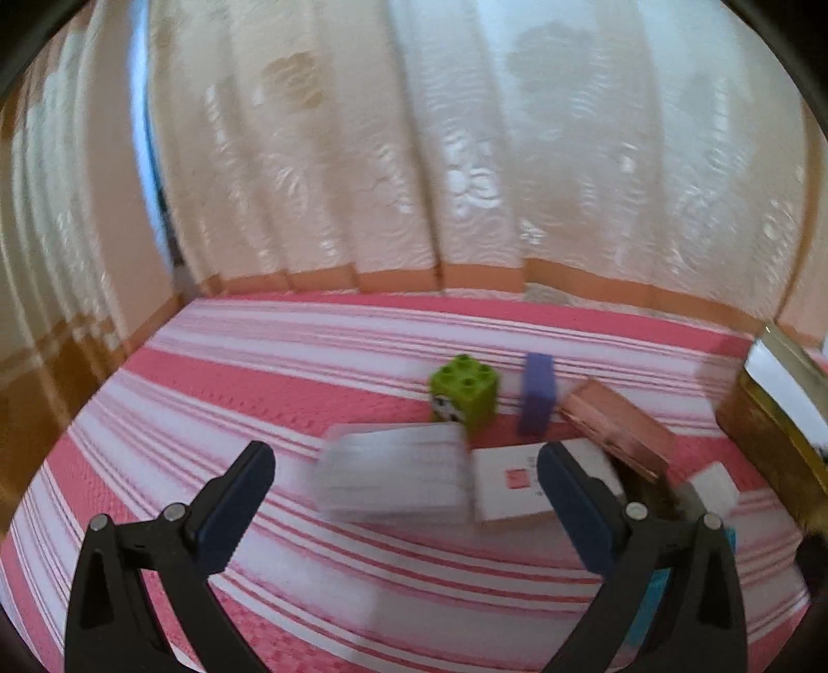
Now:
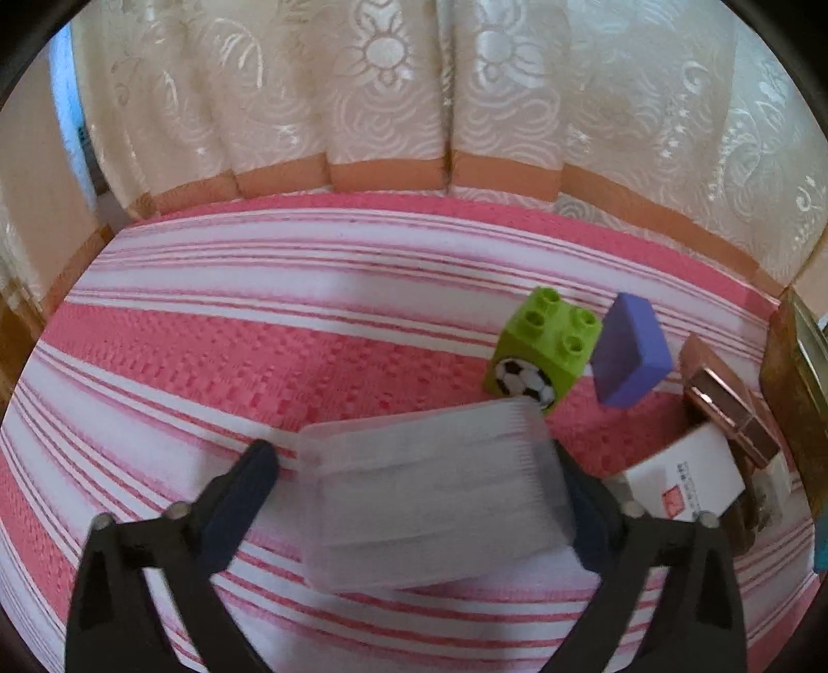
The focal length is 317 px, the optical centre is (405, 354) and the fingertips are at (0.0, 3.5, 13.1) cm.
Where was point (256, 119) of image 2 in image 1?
[303, 235]
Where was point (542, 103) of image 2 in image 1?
[498, 218]
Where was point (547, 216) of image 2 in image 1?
[514, 304]
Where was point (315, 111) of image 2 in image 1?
[343, 233]
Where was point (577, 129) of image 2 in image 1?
[536, 228]
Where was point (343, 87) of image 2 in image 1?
[360, 218]
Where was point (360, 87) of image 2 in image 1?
[371, 219]
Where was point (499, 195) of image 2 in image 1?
[478, 292]
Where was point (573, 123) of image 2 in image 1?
[532, 223]
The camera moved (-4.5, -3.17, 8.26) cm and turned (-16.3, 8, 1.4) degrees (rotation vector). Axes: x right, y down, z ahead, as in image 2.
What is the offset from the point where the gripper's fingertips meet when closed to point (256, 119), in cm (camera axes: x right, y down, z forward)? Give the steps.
Same point in image 1: (303, 235)
Lens distortion: too large to triangulate
Depth ≈ 18.2 cm
Right of the camera ≈ -12.0 cm
Down from the camera ≈ -19.0 cm
Offset = (right, down, depth) − fingertips = (-12.0, -19.0, 18.2) − (0.0, 3.5, 13.1) = (-12.0, -22.5, 5.1) cm
Is that point where the fingertips would close? no
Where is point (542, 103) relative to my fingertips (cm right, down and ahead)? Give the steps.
Same point in image 1: (498, 218)
Lens distortion: too large to triangulate
Depth ≈ 14.6 cm
Right of the camera ≈ 9.1 cm
Down from the camera ≈ -16.7 cm
Offset = (right, down, depth) − fingertips = (9.1, -16.7, 14.6) − (0.0, 3.5, 13.1) = (9.1, -20.2, 1.5) cm
Is that point where the fingertips would close? no
